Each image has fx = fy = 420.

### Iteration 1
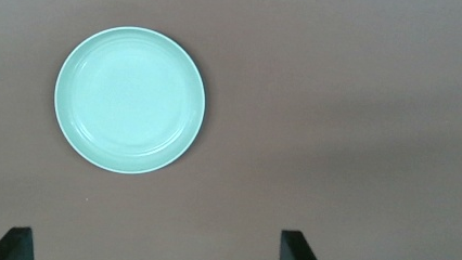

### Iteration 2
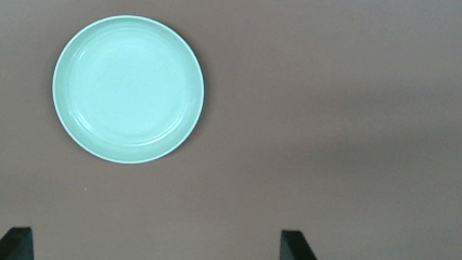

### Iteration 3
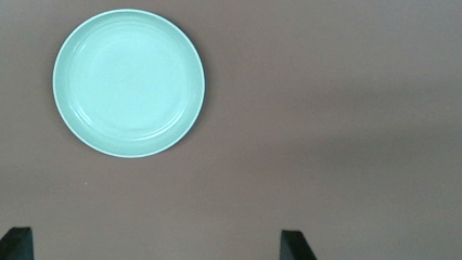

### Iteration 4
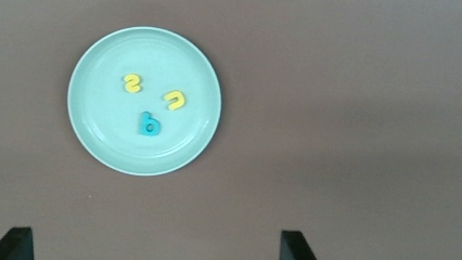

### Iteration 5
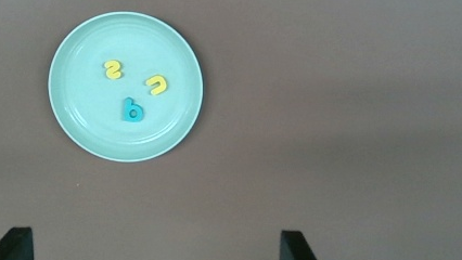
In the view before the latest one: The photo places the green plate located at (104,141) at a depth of 56.9 cm.
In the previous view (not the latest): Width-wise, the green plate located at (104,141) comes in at 20.0 cm.
